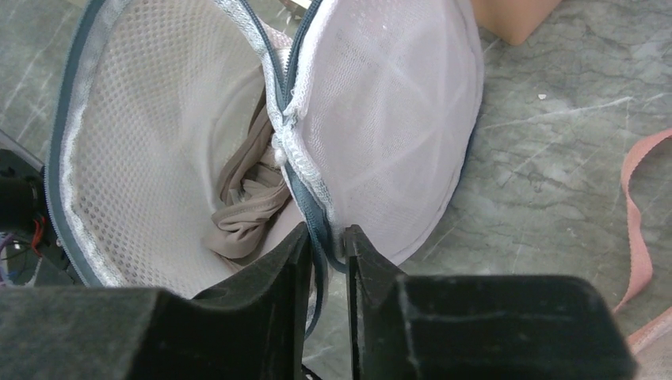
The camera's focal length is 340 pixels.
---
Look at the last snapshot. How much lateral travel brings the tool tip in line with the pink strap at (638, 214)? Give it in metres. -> 0.166 m to the right
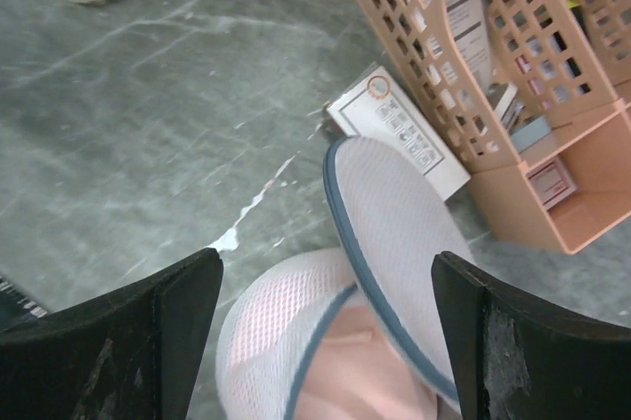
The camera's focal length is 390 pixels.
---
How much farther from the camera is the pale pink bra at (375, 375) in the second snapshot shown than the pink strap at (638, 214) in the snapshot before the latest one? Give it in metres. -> 0.059 m
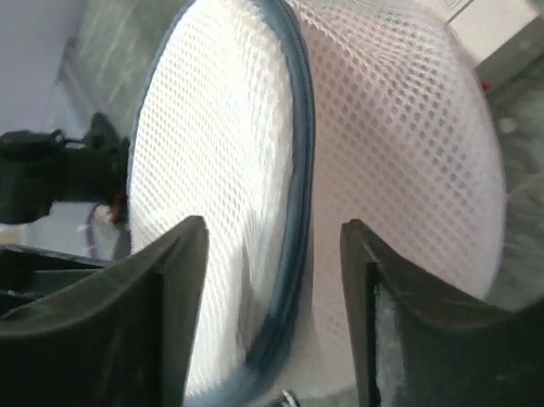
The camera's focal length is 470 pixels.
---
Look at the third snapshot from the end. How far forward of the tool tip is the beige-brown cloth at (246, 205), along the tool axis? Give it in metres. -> approximately 0.057 m
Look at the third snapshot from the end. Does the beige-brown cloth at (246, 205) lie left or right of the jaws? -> left
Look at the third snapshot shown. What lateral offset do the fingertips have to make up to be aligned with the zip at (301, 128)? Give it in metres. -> 0.008 m to the right
